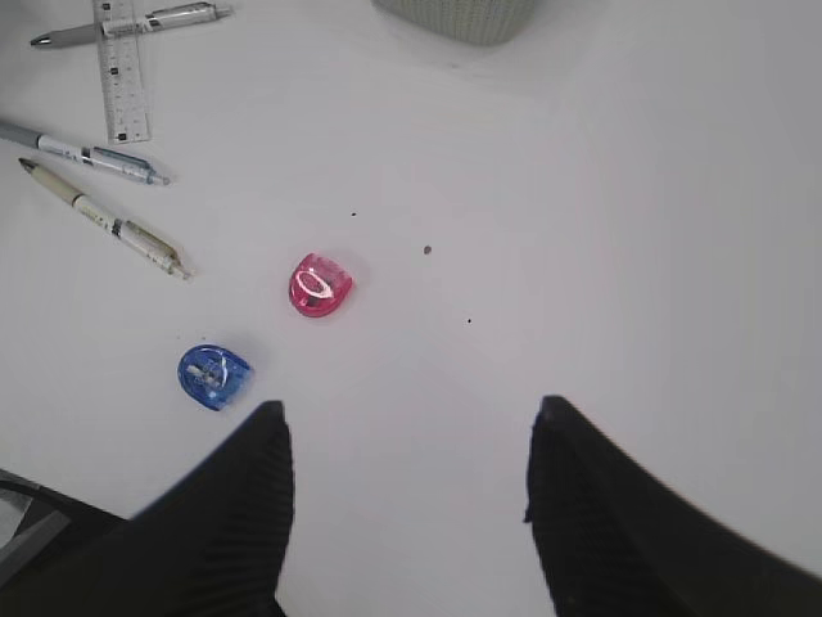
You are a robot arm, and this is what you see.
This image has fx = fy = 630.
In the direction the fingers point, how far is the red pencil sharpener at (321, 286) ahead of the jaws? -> 28.4 centimeters
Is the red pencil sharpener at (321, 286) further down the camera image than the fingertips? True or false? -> False
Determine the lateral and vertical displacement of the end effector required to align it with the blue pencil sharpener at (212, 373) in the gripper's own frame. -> Left by 12.2 centimeters and down by 14.8 centimeters
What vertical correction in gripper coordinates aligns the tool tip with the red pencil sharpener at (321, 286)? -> Down by 10.2 centimeters
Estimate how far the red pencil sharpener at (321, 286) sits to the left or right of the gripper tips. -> Left by 5.3 centimeters
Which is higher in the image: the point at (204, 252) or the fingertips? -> The point at (204, 252)
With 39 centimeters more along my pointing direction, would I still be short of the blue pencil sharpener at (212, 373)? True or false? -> False
